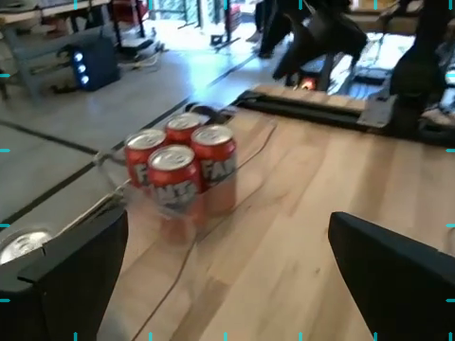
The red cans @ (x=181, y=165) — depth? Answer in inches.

Approx. 14.5 inches

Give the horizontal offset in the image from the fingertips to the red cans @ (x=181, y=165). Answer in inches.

1.4 inches to the left

